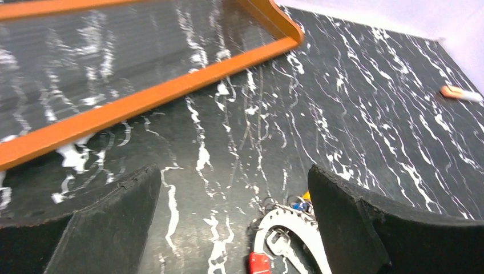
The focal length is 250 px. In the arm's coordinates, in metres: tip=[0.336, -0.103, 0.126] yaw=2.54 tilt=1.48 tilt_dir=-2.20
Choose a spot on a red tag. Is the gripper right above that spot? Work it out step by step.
Red tag: at (261, 264)
Going straight down, the gripper lands at: (197, 219)
Offset right in the picture ≈ 0.060 m
Offset up in the picture ≈ -0.038 m
Picture right, in the arm's axes = (cos(yaw), sin(yaw)) = (cos(2.54), sin(2.54)) = (-0.824, 0.566)
Picture up, in the arm's axes = (-sin(yaw), cos(yaw)) = (-0.566, -0.824)
Move = offset right × picture right + offset up × picture up = 0.060 × (-0.824, 0.566) + (-0.038) × (-0.566, -0.824) = (-0.028, 0.065) m
New position = tip + move = (0.336, -0.103) + (-0.028, 0.065) = (0.308, -0.038) m
Distance to move = √((-0.028)² + 0.065²) = 0.071 m
Lined up (within 0.02 m)? 0.071 ≥ 0.02, so no
